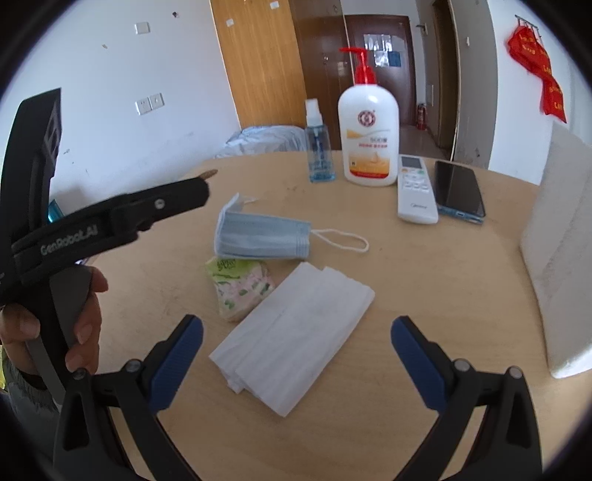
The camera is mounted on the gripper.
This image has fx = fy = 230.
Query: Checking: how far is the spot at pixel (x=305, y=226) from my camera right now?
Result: The camera is 0.218 meters from the spot at pixel (x=305, y=226).
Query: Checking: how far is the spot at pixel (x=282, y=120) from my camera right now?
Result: The camera is 1.464 meters from the spot at pixel (x=282, y=120).
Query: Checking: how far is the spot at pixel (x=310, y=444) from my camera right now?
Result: The camera is 0.106 meters from the spot at pixel (x=310, y=444).
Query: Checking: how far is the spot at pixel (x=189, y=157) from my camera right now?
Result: The camera is 1.210 meters from the spot at pixel (x=189, y=157).
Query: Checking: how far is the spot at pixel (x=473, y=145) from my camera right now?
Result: The camera is 1.216 meters from the spot at pixel (x=473, y=145).
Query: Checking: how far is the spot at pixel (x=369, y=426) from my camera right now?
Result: The camera is 0.109 meters from the spot at pixel (x=369, y=426).
